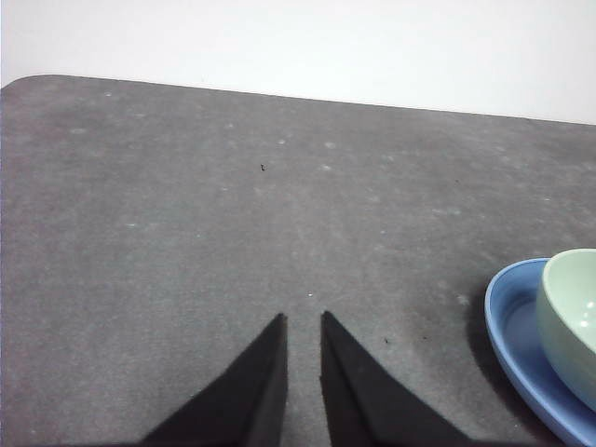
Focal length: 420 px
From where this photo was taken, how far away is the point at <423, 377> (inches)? About 10.3 inches
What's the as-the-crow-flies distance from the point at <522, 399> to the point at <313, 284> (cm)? About 15.2 centimeters
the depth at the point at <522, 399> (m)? About 0.258 meters
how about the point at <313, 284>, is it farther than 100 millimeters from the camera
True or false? True
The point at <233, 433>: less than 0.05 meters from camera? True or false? False
